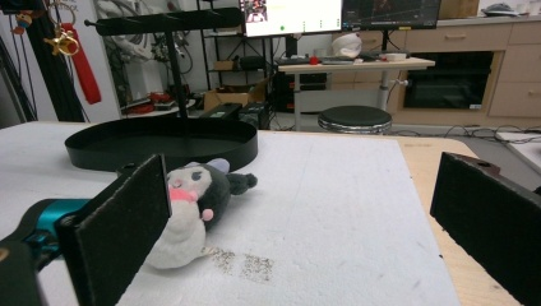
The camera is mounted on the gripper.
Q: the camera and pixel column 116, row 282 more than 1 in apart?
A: yes
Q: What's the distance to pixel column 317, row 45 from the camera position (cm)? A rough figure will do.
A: 293 cm
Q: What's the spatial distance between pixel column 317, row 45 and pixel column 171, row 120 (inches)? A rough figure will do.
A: 108 in
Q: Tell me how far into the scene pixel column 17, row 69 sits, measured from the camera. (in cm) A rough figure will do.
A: 119 cm
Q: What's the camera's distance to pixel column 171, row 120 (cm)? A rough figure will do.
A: 49 cm
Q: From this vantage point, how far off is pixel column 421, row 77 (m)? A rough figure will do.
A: 2.34 m
